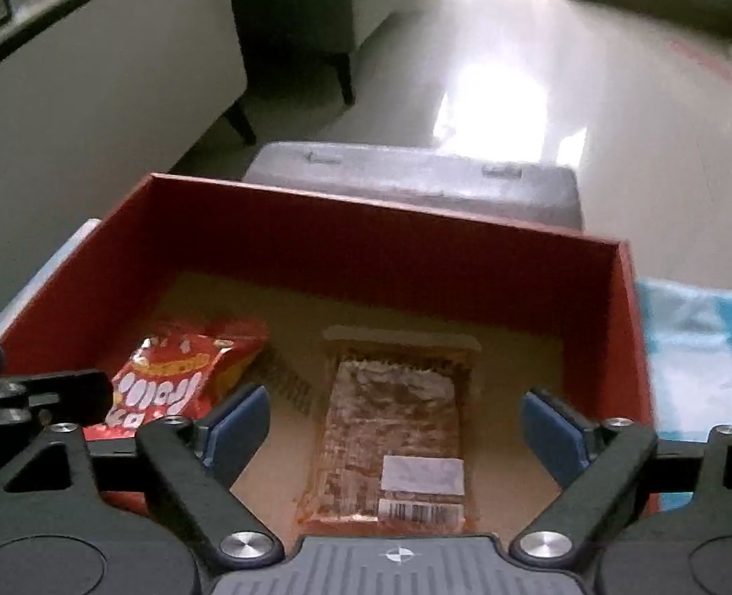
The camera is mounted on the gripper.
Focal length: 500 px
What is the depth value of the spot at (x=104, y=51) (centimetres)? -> 47.3 cm
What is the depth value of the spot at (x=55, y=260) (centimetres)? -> 34.4 cm
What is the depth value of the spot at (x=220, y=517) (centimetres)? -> 6.3 cm
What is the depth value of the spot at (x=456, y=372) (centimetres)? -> 26.4 cm
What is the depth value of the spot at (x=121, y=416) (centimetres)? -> 22.3 cm
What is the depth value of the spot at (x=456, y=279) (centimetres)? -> 27.5 cm
